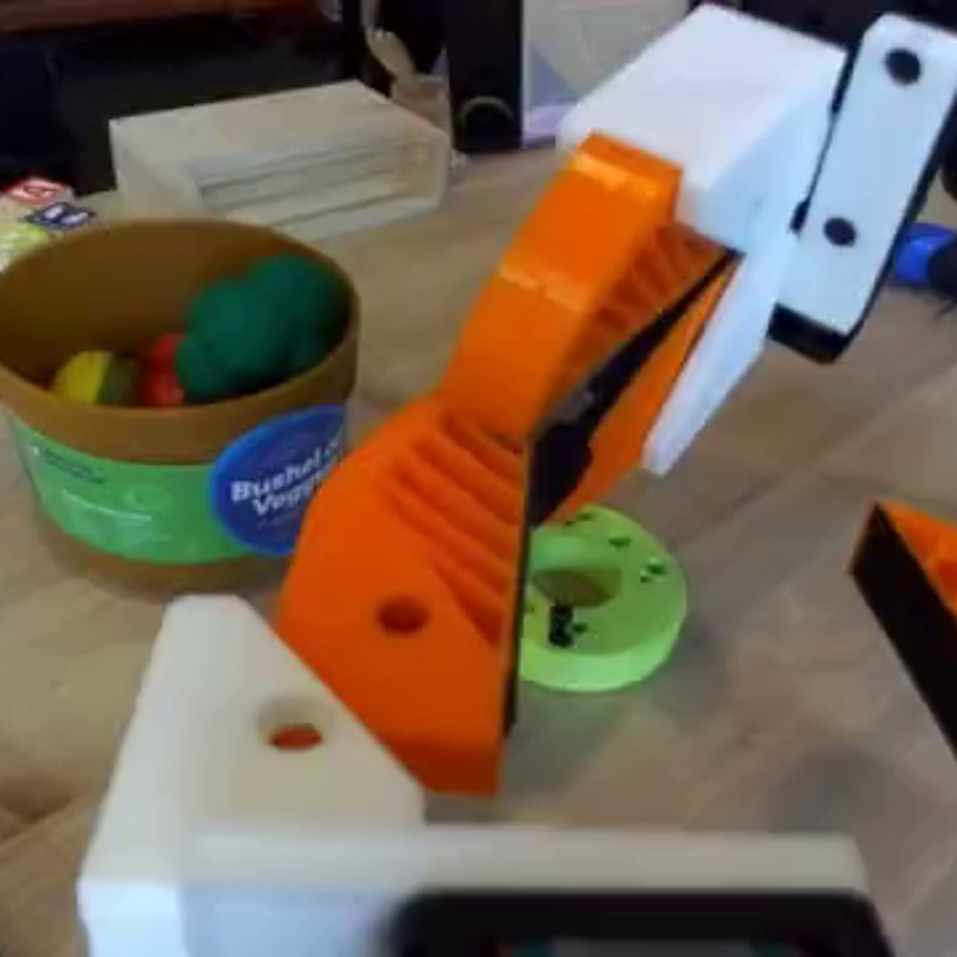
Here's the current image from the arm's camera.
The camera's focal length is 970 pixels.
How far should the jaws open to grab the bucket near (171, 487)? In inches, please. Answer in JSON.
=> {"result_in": 4.6}
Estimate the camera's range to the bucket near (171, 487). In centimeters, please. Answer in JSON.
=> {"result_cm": 33.6}
